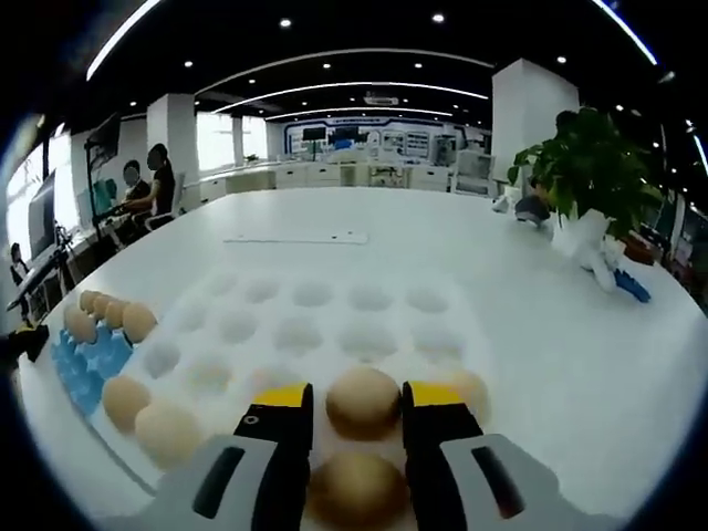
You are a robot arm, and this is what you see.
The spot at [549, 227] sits 21 inches from the camera.
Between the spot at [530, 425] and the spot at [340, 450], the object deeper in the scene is the spot at [530, 425].
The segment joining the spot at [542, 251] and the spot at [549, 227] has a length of 11 inches.
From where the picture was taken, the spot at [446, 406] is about 3 inches away.
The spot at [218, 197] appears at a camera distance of 105 inches.
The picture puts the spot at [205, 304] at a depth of 8 inches.
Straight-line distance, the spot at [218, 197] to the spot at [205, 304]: 127 inches.
